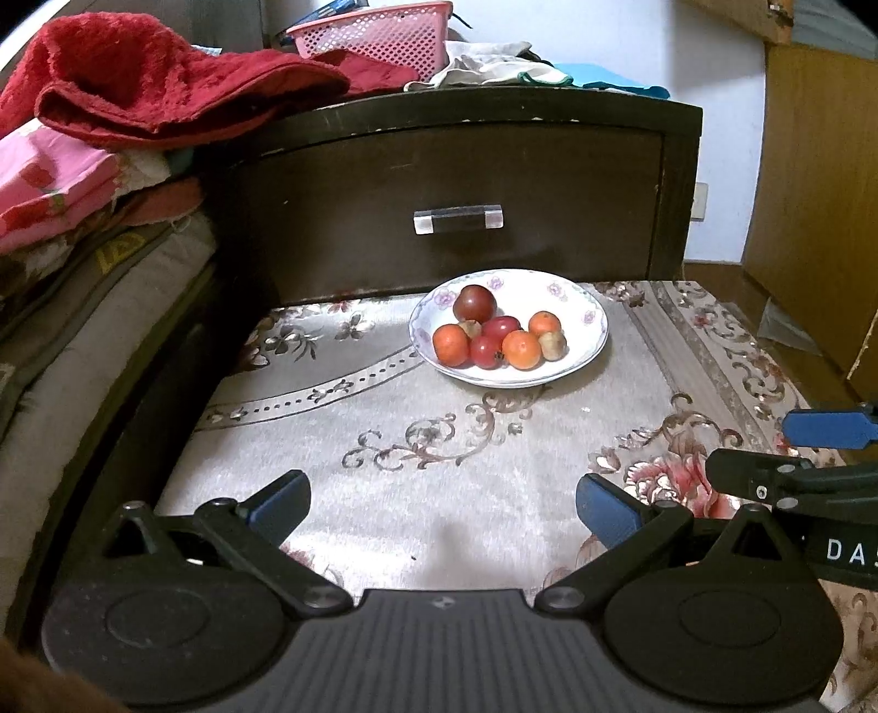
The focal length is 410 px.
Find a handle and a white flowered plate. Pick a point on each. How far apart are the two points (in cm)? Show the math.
Handle: at (455, 219), depth ≈ 38.5 cm
White flowered plate: at (522, 293), depth ≈ 42.0 cm
Gap across the image ≈ 9.9 cm
Depth gap = 42.0 - 38.5 = 3.5 cm
Distance = sqrt(gap across the image^2 + depth gap^2) = sqrt(9.9^2 + 3.5^2) = 10.5 cm
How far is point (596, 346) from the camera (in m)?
0.32
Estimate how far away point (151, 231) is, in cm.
30.6
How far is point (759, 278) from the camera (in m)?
0.73
